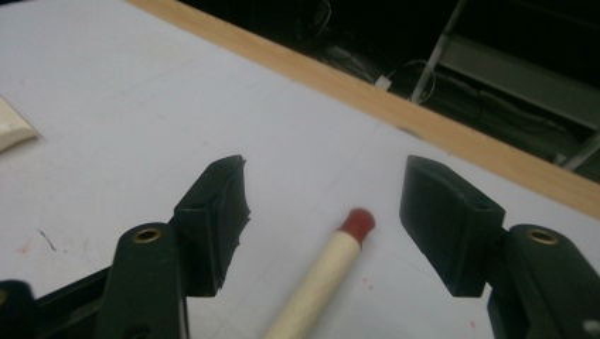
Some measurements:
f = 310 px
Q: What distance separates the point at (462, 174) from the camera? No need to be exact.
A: 31 centimetres
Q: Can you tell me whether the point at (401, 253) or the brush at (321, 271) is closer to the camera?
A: The brush at (321, 271)
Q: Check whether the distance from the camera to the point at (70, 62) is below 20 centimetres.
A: No
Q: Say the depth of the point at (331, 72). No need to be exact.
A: 45 centimetres
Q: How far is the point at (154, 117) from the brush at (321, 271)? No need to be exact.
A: 22 centimetres
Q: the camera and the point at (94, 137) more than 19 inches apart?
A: No
